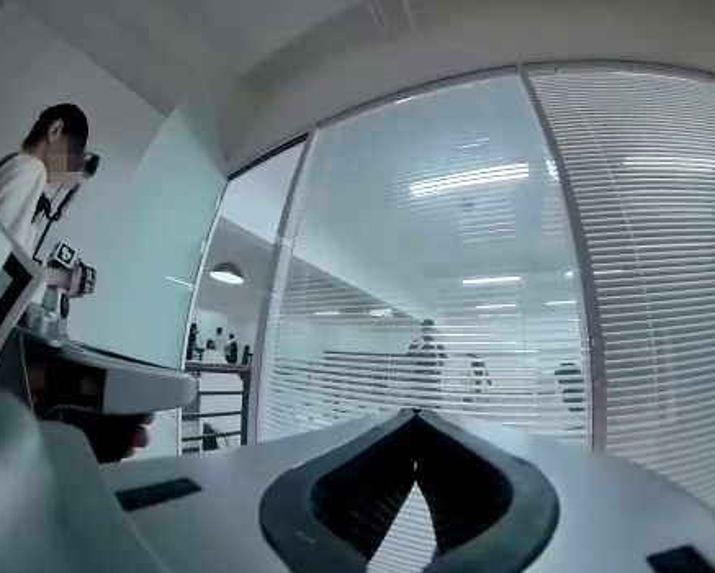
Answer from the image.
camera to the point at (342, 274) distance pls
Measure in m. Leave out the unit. 0.786
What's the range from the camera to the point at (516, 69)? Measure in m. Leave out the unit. 0.622
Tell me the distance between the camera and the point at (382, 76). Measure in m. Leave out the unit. 0.935
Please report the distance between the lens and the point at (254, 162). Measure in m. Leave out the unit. 1.329
